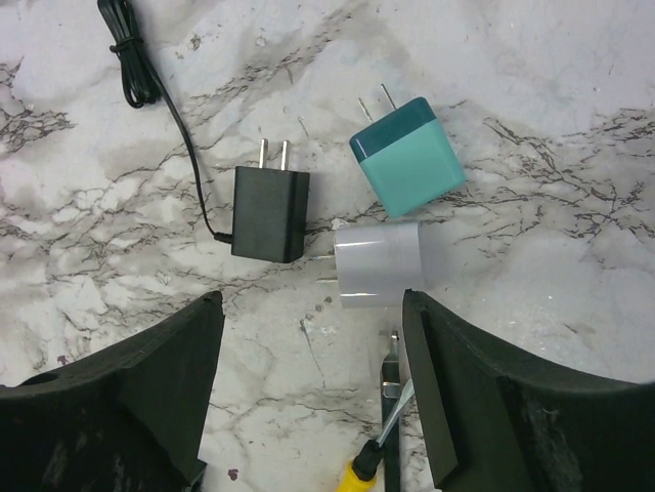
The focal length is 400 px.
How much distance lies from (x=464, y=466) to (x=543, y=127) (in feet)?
0.550

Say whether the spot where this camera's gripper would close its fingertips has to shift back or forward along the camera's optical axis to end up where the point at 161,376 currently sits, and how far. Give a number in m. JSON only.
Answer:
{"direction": "back", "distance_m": 0.055}

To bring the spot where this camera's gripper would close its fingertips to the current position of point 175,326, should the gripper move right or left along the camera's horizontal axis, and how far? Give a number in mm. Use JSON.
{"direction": "left", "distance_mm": 36}

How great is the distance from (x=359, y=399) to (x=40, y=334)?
0.244 m

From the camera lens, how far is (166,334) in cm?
10.2

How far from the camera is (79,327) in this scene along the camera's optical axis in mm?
287

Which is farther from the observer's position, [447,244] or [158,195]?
[158,195]

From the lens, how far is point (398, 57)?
8.05 inches

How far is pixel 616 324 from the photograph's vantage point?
19.7cm

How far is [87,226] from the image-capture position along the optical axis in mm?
271

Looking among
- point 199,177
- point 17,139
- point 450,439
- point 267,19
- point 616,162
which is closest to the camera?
point 450,439

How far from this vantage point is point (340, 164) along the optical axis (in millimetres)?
220

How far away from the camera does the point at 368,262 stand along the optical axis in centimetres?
19.6

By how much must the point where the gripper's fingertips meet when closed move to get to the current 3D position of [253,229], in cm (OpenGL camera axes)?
(-3.5, 3.0, -6.3)

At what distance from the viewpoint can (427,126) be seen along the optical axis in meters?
0.181

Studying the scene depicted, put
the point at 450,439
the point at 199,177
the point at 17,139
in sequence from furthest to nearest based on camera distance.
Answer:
the point at 17,139 → the point at 199,177 → the point at 450,439

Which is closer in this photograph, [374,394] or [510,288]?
[510,288]

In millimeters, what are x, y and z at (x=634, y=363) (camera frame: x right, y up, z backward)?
(152, -57, -198)

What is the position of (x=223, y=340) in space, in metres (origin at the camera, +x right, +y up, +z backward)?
(-0.069, -0.059, -0.257)

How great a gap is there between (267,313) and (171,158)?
4.42 inches

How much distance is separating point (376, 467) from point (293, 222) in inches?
5.86

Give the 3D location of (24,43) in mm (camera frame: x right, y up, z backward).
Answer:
(-202, 135, -262)

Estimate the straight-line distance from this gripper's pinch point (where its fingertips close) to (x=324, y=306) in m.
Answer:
0.088

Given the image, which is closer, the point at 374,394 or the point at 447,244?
the point at 447,244

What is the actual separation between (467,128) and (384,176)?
0.053 metres

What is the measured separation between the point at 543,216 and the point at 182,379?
18.0 cm

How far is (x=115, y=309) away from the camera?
27.6 cm
